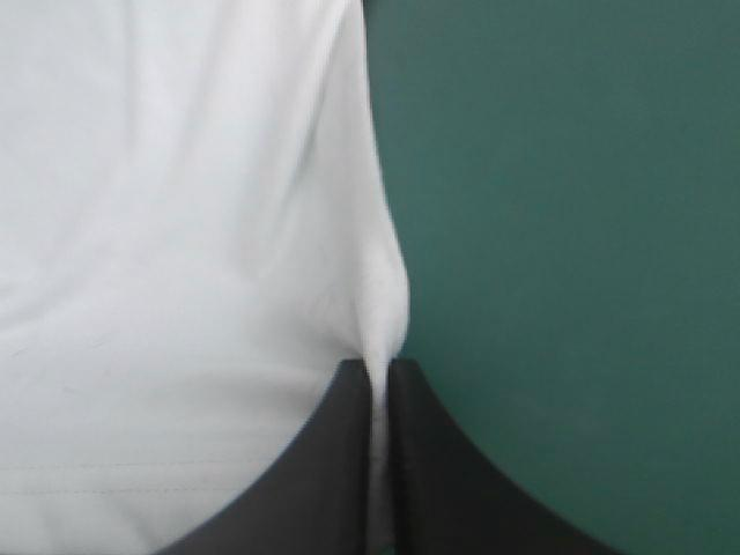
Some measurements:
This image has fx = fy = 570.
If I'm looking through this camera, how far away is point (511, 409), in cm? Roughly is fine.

Somewhere near 23 cm.

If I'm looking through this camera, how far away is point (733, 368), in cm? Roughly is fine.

Somewhere near 23 cm.

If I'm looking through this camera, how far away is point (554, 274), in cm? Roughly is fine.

Somewhere near 24 cm.

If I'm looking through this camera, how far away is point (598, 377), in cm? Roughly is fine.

Somewhere near 23 cm.

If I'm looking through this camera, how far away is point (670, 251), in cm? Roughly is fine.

Somewhere near 24 cm.

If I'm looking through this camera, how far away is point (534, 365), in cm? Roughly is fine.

Somewhere near 23 cm.

